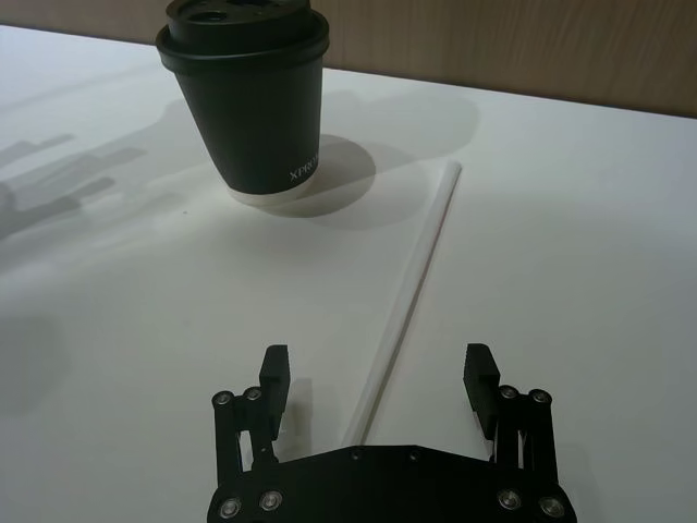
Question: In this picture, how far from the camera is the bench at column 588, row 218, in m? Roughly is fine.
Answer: around 0.26 m

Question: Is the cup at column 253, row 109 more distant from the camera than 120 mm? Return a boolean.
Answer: true

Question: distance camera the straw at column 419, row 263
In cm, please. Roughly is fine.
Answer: around 24 cm

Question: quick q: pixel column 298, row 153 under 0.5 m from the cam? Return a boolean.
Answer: true

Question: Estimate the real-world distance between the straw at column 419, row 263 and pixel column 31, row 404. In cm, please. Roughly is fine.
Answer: around 20 cm

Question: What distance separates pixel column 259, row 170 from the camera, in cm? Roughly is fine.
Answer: around 24 cm

